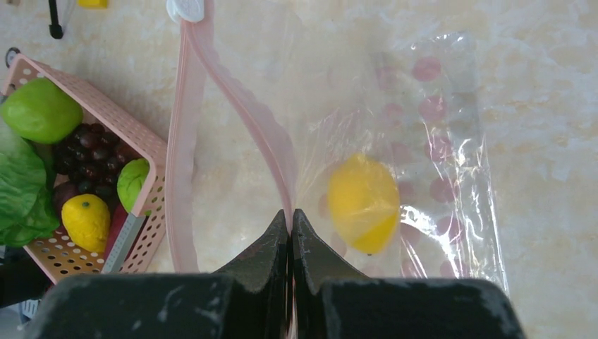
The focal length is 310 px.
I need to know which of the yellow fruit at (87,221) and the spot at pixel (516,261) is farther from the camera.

the yellow fruit at (87,221)

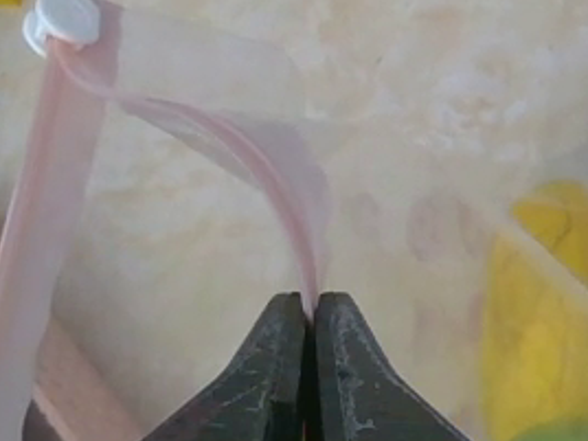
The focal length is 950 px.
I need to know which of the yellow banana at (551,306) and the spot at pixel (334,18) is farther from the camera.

the spot at pixel (334,18)

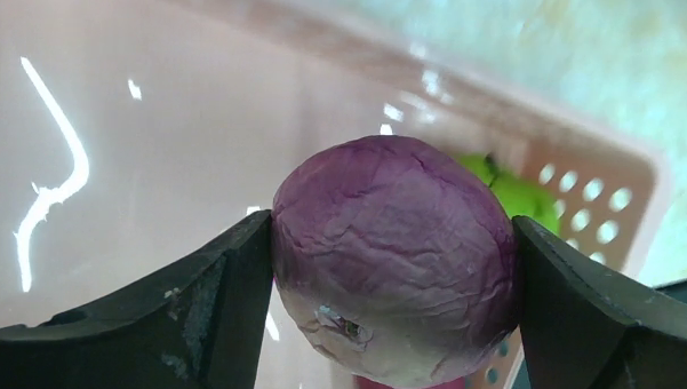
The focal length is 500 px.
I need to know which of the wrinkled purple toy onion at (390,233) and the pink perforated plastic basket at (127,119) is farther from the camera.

the pink perforated plastic basket

